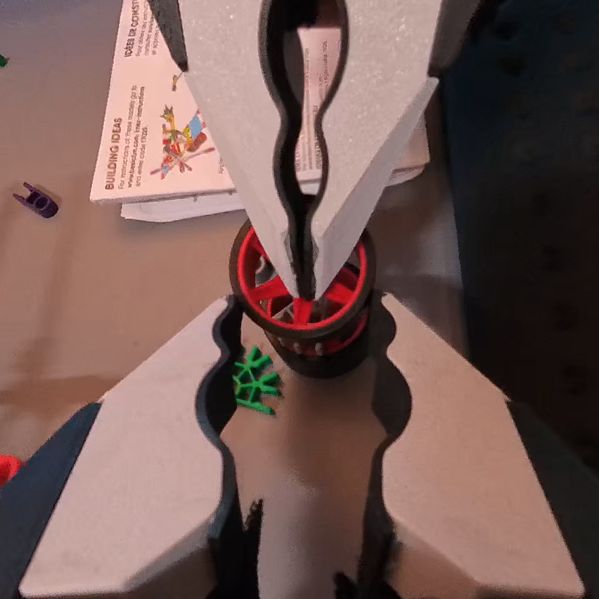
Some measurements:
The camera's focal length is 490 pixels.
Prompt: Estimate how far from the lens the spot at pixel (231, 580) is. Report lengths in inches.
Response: approx. 6.0 inches

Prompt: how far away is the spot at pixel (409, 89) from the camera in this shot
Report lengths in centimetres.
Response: approx. 11.3 centimetres

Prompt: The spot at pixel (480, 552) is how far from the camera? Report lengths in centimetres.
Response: approx. 6.2 centimetres

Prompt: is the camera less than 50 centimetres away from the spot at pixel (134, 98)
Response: yes

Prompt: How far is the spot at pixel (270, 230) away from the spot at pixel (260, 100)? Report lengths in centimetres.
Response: approx. 3.1 centimetres

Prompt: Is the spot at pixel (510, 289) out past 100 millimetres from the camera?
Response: yes

